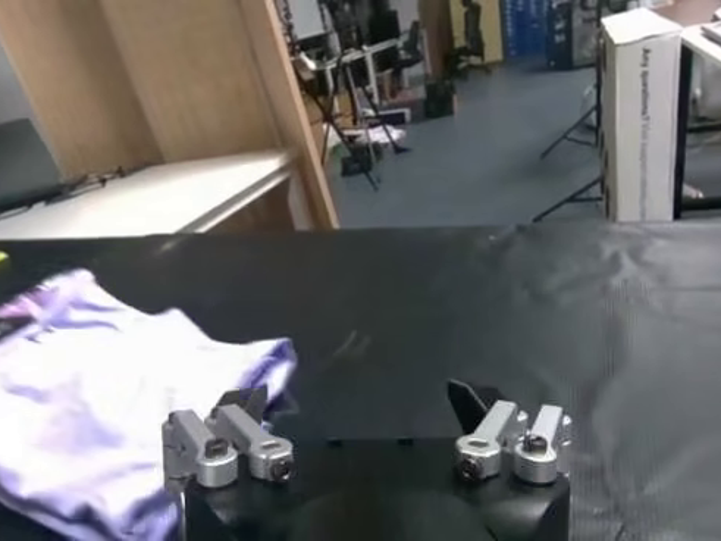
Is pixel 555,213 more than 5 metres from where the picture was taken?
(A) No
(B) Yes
(A)
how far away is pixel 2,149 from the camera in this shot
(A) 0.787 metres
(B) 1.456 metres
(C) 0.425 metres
(B)
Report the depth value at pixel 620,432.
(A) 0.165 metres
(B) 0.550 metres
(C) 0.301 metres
(C)
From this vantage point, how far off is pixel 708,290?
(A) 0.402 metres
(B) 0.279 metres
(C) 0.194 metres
(A)
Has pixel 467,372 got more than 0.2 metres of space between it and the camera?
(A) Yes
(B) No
(A)
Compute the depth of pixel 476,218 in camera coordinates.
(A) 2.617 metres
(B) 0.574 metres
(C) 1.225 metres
(A)
